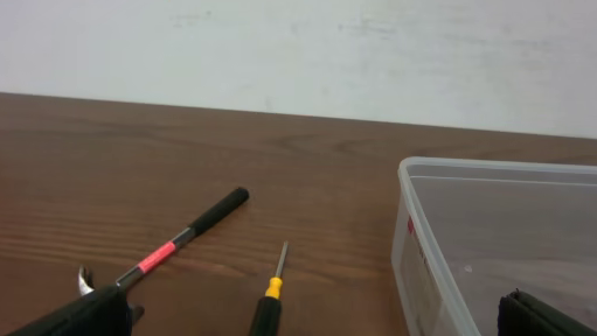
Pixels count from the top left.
Let me know the depth of the point at (550,193). In centimeters, please.
31.5 cm

Can you tell how far the hammer at (167,249) is from the camera in centimeters?
32.9 cm

closer to camera: the screwdriver at (261,327) or the point at (412,26)?
the screwdriver at (261,327)

